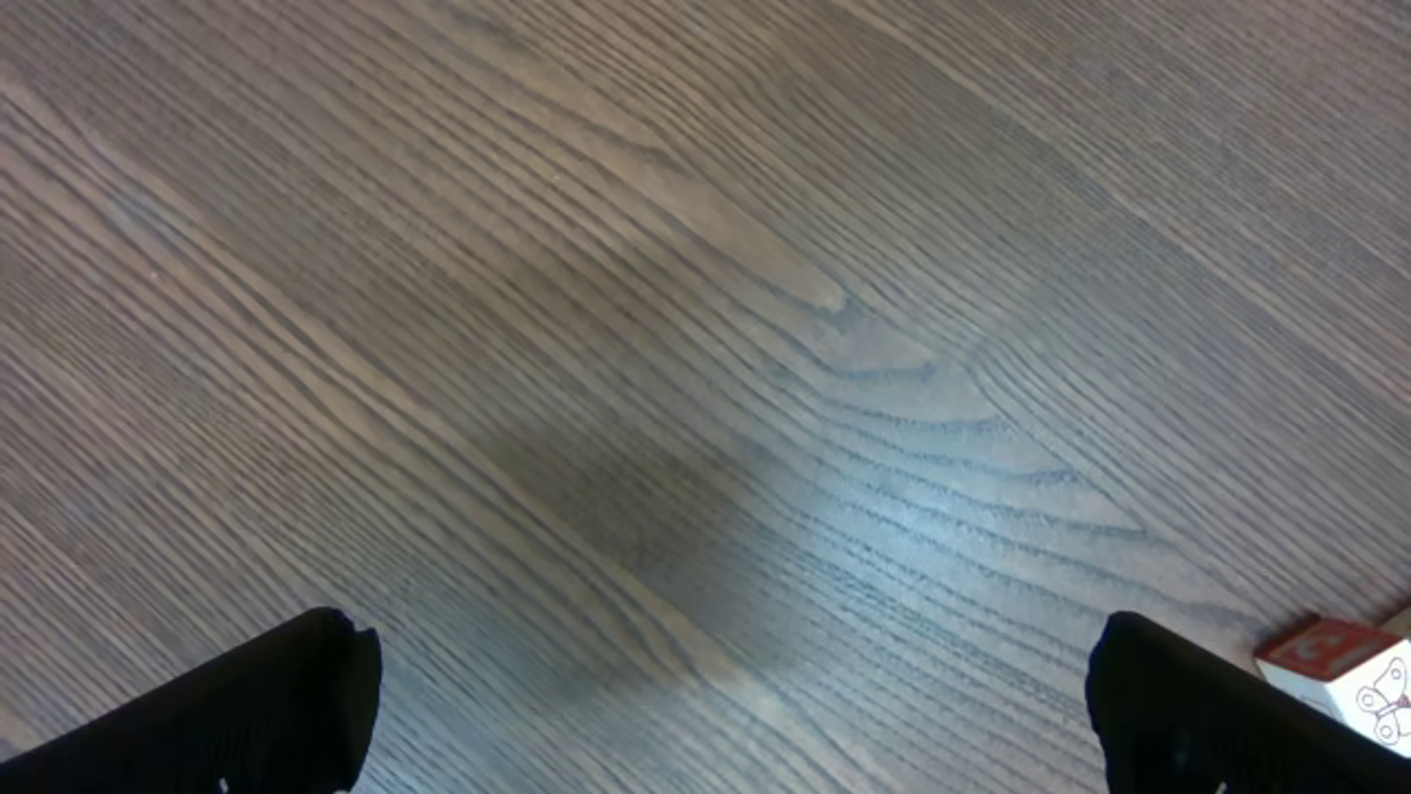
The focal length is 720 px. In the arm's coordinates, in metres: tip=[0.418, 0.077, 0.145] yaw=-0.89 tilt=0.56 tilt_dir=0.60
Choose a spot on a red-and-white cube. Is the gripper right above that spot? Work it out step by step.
Red-and-white cube: pixel (1339, 662)
Where the gripper would land: (683, 540)
Error right in the image ≈ 0.206 m
Error up in the image ≈ -0.035 m
Image right, in the arm's axes = (cos(yaw), sin(yaw)) = (cos(-0.89), sin(-0.89)) = (0.629, -0.777)
Image up, in the arm's axes = (-sin(yaw), cos(yaw)) = (0.777, 0.629)
Move = error right · image right + error up · image up = 0.206 · (0.629, -0.777) + (-0.035) · (0.777, 0.629) = (0.102, -0.182) m
New position = tip + move = (0.418, 0.077) + (0.102, -0.182) = (0.520, -0.105) m
Distance to move = √(0.102² + (-0.182)²) = 0.209 m
Lined up (within 0.02 m)? 0.209 ≥ 0.02, so no
